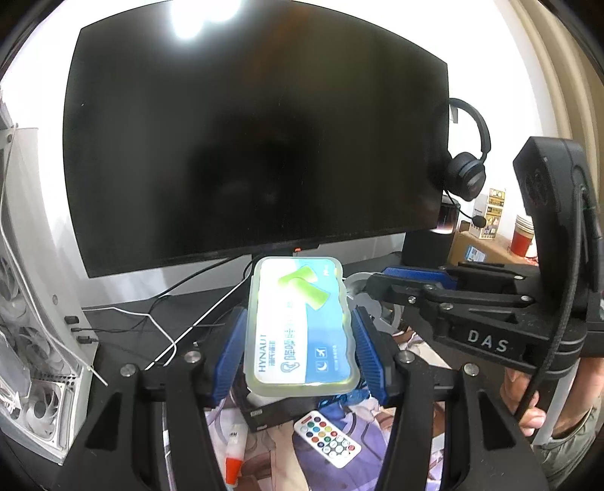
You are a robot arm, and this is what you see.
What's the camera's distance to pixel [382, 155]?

roughly 30.6 cm

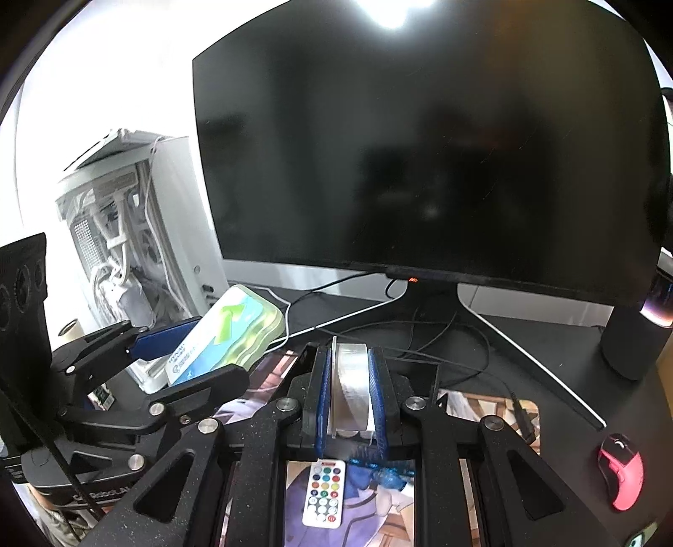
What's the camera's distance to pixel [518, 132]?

roughly 15.3 cm

